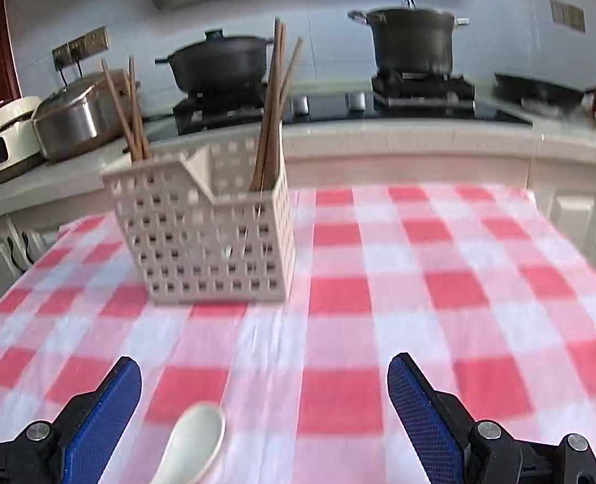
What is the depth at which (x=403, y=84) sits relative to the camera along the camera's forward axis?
0.659 meters

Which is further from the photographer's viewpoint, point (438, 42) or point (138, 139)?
point (438, 42)

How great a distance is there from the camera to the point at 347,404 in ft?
0.699

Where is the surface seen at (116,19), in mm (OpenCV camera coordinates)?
(-598, -794, 885)

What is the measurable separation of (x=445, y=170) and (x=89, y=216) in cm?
67.5

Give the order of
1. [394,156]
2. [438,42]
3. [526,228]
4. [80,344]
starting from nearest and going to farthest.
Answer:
1. [80,344]
2. [526,228]
3. [394,156]
4. [438,42]

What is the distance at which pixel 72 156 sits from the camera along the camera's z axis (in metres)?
0.762

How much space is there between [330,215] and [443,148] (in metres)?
0.218

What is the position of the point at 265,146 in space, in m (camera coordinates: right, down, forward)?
(-0.028, -0.084, 0.291)

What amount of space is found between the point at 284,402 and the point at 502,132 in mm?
519

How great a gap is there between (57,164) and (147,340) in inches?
30.71

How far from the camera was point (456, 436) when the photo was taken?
6.8cm

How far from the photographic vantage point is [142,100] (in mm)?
1046

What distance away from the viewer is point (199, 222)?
27.3 centimetres

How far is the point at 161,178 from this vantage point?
0.834ft

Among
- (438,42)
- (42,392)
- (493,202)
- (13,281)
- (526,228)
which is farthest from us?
(13,281)

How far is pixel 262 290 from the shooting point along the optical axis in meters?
0.305

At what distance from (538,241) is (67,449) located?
473mm

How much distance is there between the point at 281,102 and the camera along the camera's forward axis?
289 mm

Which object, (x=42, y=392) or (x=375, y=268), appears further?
(x=375, y=268)

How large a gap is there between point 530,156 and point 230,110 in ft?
2.031

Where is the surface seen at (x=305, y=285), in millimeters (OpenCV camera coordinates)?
(7, 42, 337)
